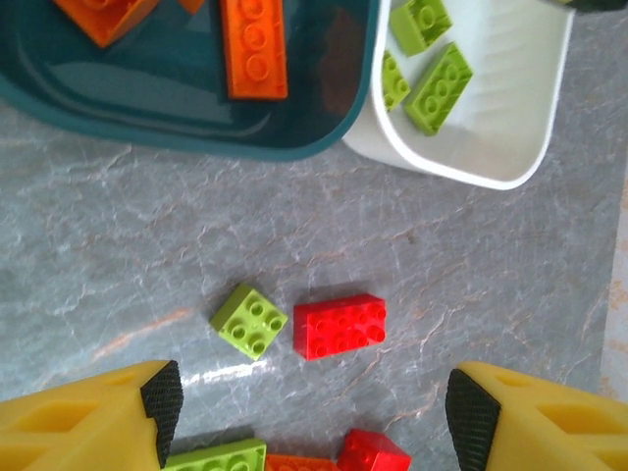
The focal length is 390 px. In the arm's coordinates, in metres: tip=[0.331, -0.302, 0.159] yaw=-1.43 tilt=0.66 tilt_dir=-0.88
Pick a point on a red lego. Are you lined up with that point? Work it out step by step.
Red lego: at (330, 328)
Where the gripper would land, going straight down: (174, 273)
Gap right in the image ≈ 0.090 m
Gap up in the image ≈ -0.044 m
Image right, in the arm's axes = (cos(yaw), sin(yaw)) = (cos(-1.43), sin(-1.43)) = (0.140, -0.990)
Image up, in the arm's axes = (-sin(yaw), cos(yaw)) = (0.990, 0.140)
Move = gap right × image right + gap up × image up = 0.090 × (0.140, -0.990) + (-0.044) × (0.990, 0.140) = (-0.031, -0.095) m
Target = tip + move = (0.331, -0.302) + (-0.031, -0.095) = (0.300, -0.397) m
Length of the move = √((-0.031)² + (-0.095)²) = 0.100 m
Lined up (within 0.02 m)? 0.100 ≥ 0.02, so no
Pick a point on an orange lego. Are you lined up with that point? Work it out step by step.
Orange lego: at (251, 22)
Where the gripper would land, going straight down: (174, 273)
Gap right in the image ≈ 0.044 m
Gap up in the image ≈ 0.136 m
Image right, in the arm's axes = (cos(yaw), sin(yaw)) = (cos(-1.43), sin(-1.43)) = (0.140, -0.990)
Image up, in the arm's axes = (-sin(yaw), cos(yaw)) = (0.990, 0.140)
Move = gap right × image right + gap up × image up = 0.044 × (0.140, -0.990) + 0.136 × (0.990, 0.140) = (0.141, -0.025) m
Target = tip + move = (0.331, -0.302) + (0.141, -0.025) = (0.472, -0.327) m
Length of the move = √(0.141² + (-0.025)²) = 0.143 m
Lined up (within 0.02 m)? 0.143 ≥ 0.02, so no
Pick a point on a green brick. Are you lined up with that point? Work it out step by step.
Green brick: at (247, 321)
Where the gripper would land, going straight down: (174, 273)
Gap right in the image ≈ 0.034 m
Gap up in the image ≈ -0.029 m
Image right, in the arm's axes = (cos(yaw), sin(yaw)) = (cos(-1.43), sin(-1.43)) = (0.140, -0.990)
Image up, in the arm's axes = (-sin(yaw), cos(yaw)) = (0.990, 0.140)
Move = gap right × image right + gap up × image up = 0.034 × (0.140, -0.990) + (-0.029) × (0.990, 0.140) = (-0.024, -0.038) m
Target = tip + move = (0.331, -0.302) + (-0.024, -0.038) = (0.307, -0.340) m
Length of the move = √((-0.024)² + (-0.038)²) = 0.045 m
Lined up (within 0.02 m)? 0.045 ≥ 0.02, so no
